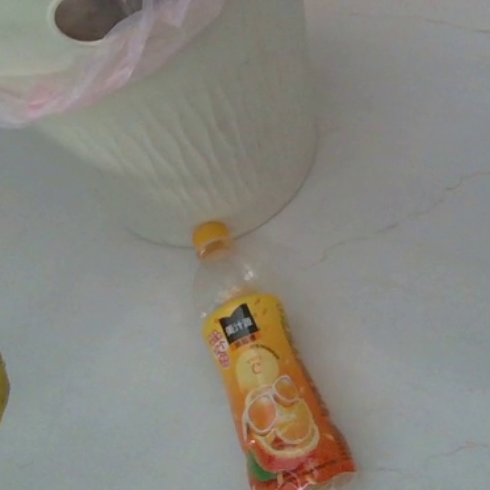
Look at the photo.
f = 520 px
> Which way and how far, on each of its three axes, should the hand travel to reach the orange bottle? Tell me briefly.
Roughly 0.024 m right, 0.198 m down and 0.127 m forward.
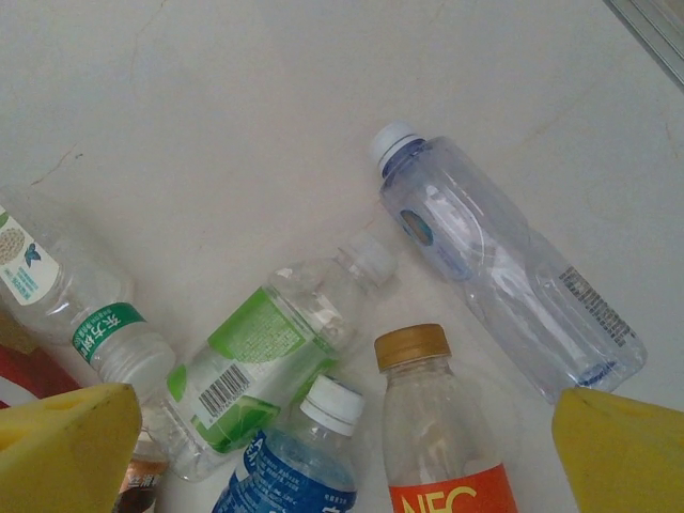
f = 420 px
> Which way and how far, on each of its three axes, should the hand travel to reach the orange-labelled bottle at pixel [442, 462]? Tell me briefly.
Roughly 0.045 m right, 0.098 m down and 0.060 m forward.
